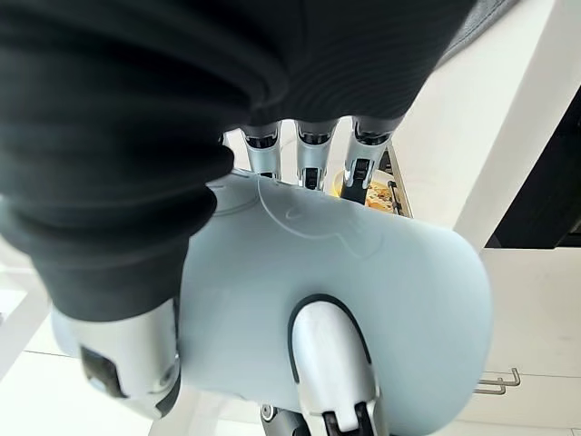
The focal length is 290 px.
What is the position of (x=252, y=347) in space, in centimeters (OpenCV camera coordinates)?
(-0.8, 3.6, 9.0)

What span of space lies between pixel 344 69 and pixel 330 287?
0.219ft

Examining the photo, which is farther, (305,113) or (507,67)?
(507,67)

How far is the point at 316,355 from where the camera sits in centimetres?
8.4

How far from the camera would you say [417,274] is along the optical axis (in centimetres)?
10.7

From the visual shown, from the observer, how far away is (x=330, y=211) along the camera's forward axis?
108 millimetres

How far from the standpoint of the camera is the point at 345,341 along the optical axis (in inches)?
3.41

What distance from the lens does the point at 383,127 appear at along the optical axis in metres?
0.108

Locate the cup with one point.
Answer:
(363, 291)

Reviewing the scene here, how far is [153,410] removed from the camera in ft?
0.279

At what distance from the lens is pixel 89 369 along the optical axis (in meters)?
0.074

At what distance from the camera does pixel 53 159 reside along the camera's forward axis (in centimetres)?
4.9

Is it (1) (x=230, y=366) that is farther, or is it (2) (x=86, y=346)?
(1) (x=230, y=366)

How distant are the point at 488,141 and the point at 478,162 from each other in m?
0.022

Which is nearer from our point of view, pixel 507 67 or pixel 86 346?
pixel 86 346

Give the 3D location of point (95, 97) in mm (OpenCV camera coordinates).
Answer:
(-29, -22, 47)
